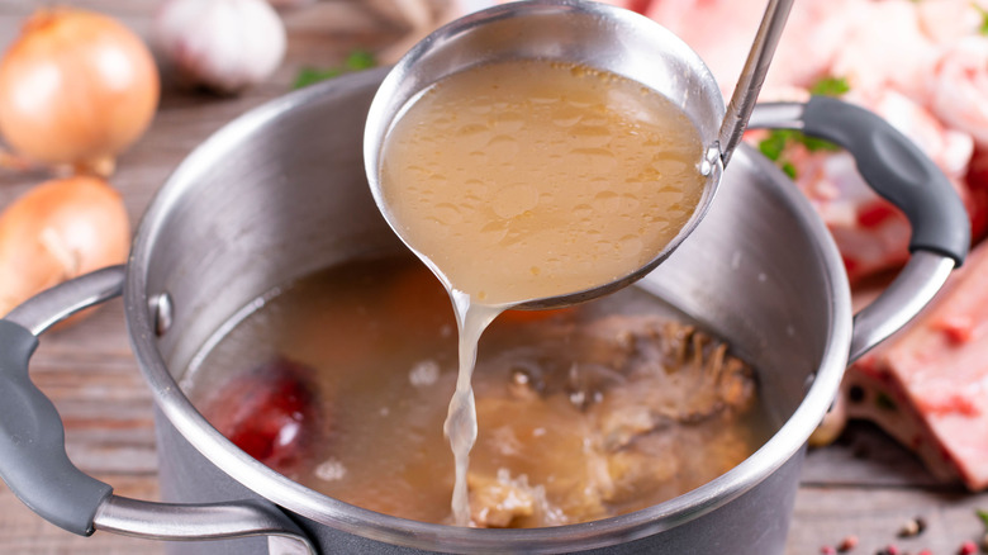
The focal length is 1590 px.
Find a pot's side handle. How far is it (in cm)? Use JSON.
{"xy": [896, 188], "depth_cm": 54.0}
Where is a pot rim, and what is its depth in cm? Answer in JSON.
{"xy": [457, 535], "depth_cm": 43.0}
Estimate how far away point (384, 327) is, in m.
0.61
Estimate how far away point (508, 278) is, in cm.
48.4
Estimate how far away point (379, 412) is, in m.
0.58
